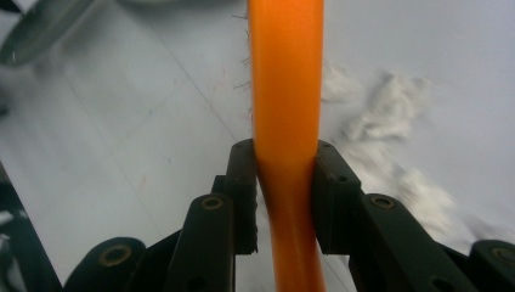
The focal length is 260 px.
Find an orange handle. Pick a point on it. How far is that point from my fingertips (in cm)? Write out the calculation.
Where the fingertips would meet: pixel (277, 166), depth ≈ 11.2 cm
Orange handle: pixel (284, 21), depth ≈ 8.0 cm
Forward = object depth - fingertip depth = 8.0 - 11.2 = -3.2 cm
Right of the fingertips ≈ 0.0 cm
Down from the fingertips ≈ -4.6 cm
Distance = √(forward² + right² + down²) = √((-3.2)² + 0.0² + (-4.6)²) = 5.6 cm
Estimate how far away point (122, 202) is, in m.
0.209
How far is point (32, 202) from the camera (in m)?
0.234
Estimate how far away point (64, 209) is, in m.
0.224
